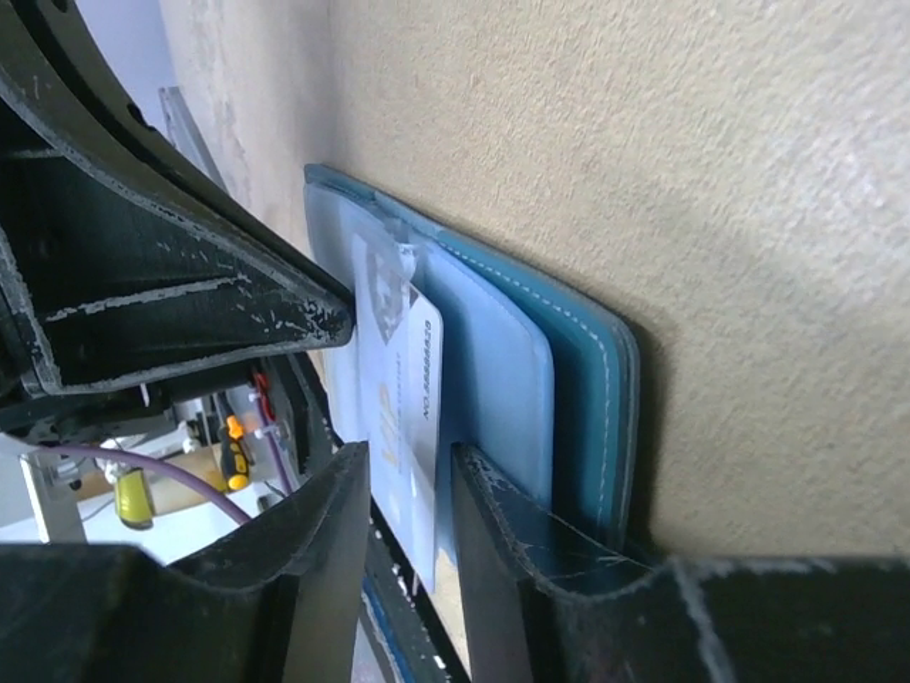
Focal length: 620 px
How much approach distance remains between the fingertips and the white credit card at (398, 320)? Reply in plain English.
The forward distance from the fingertips along the gripper's pointing direction to the white credit card at (398, 320) is 0.9 inches.
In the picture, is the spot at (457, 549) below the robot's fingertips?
Yes.
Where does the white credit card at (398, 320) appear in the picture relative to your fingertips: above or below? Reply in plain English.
In the picture, the white credit card at (398, 320) is above the fingertips.
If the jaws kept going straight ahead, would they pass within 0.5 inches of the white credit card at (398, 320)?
no
